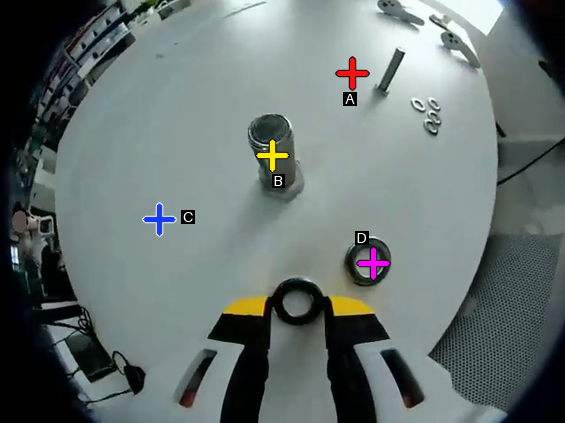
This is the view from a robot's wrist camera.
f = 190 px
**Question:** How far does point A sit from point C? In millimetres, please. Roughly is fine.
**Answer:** roughly 246 mm

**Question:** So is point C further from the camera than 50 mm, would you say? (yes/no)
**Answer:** yes

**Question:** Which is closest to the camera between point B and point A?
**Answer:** point B

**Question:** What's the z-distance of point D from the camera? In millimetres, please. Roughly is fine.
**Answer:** roughly 126 mm

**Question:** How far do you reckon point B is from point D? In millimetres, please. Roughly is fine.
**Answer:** roughly 103 mm

